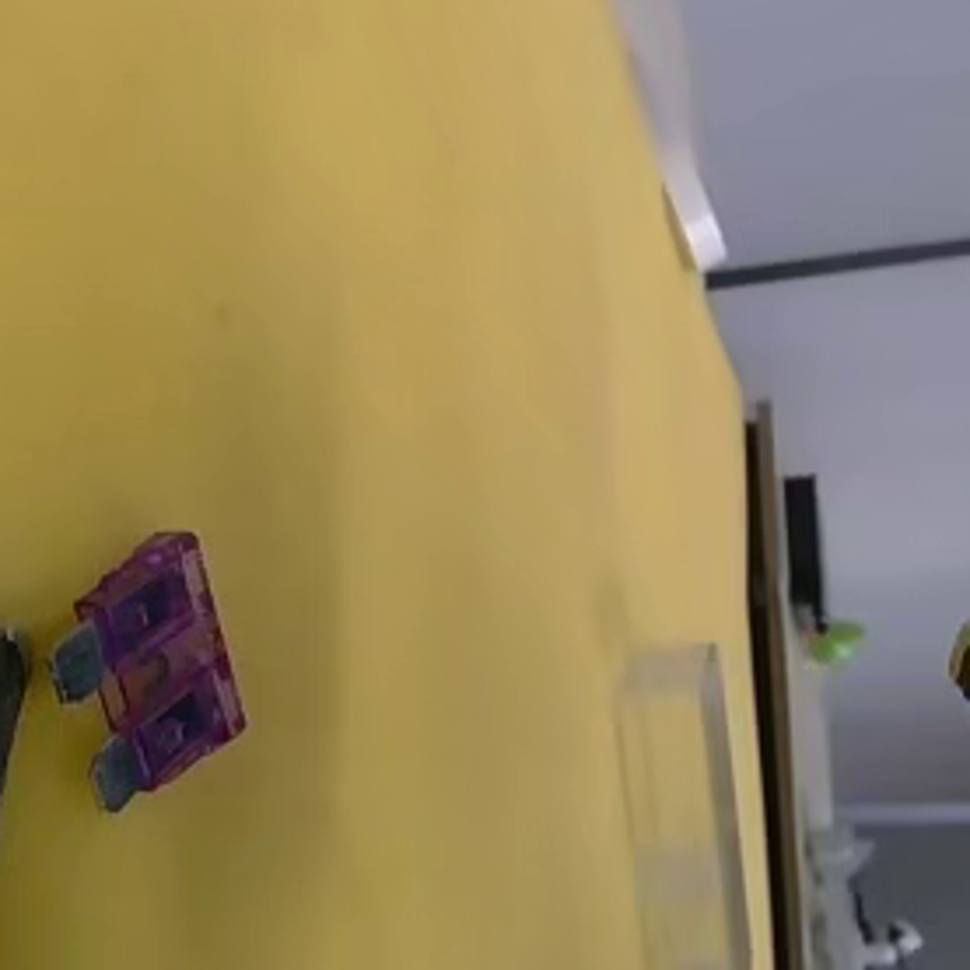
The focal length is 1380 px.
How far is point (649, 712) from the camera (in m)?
0.355
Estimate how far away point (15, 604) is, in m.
0.106
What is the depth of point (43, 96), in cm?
11.9
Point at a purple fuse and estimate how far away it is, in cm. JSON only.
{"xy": [155, 667], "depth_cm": 11.5}
